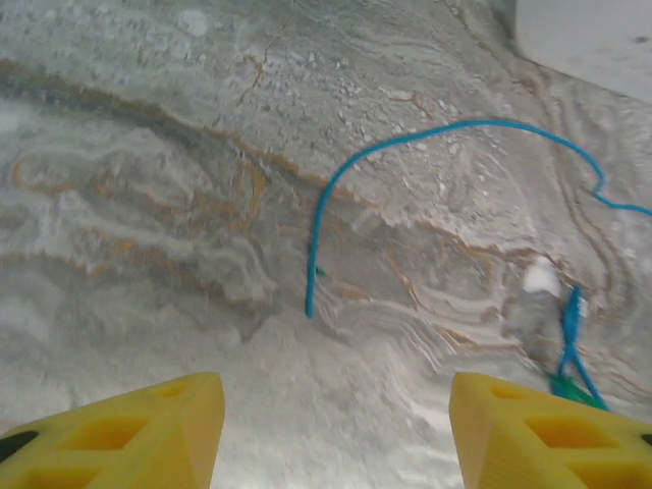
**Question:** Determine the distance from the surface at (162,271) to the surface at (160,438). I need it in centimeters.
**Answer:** roughly 8.0 cm

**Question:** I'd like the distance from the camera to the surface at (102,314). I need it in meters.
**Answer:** Somewhere near 0.128 m.

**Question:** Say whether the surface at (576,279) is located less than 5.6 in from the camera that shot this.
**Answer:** No.

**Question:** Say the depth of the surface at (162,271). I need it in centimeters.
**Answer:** Depth: 13.4 cm.

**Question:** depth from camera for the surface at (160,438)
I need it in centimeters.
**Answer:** The depth is 6.3 cm.

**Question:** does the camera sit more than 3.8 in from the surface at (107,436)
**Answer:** No.

